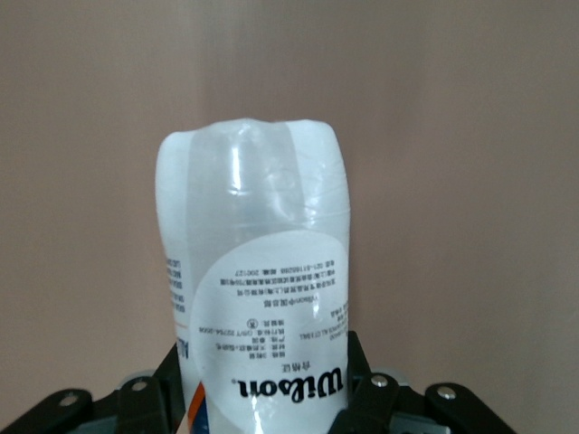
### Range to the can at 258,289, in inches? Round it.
4 in

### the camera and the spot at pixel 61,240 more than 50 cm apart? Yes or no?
no

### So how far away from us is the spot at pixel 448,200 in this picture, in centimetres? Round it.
27 cm

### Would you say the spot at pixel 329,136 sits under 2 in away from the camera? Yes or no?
no

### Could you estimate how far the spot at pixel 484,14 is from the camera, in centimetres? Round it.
24 cm

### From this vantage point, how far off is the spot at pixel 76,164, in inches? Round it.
10 in

